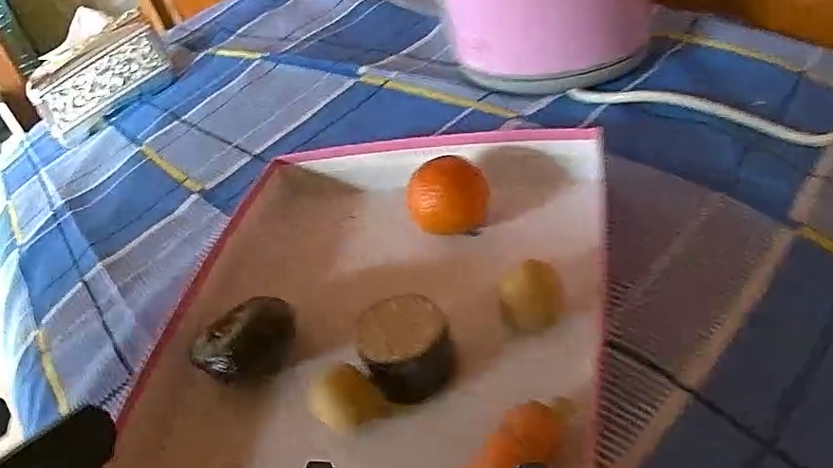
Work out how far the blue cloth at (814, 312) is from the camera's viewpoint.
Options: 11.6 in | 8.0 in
8.0 in
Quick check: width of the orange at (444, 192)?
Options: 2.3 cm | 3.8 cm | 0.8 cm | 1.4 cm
3.8 cm
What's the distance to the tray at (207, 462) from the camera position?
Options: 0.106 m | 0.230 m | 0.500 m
0.230 m
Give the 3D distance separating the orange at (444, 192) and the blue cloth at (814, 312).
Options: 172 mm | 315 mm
172 mm
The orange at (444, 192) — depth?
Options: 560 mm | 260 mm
260 mm
